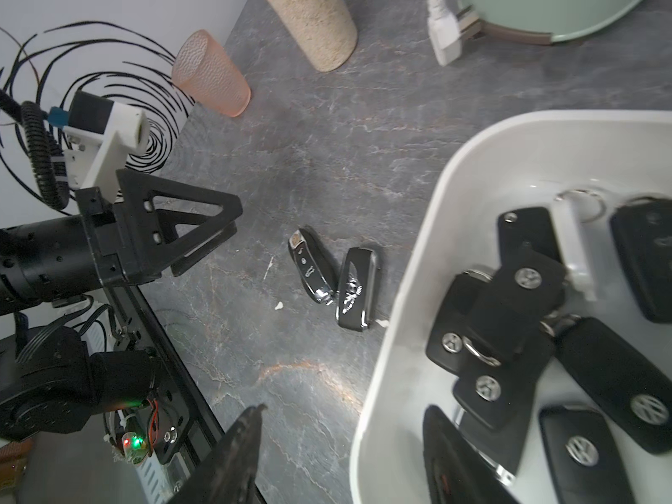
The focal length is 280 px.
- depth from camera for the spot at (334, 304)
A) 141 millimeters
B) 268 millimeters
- B
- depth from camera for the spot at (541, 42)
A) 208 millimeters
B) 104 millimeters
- A
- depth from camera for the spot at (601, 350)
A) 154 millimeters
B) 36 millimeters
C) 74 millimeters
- A
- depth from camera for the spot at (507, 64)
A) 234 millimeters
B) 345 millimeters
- A
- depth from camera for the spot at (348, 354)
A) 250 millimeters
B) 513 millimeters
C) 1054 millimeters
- A
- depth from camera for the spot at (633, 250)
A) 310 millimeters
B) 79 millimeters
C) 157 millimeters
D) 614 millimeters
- C
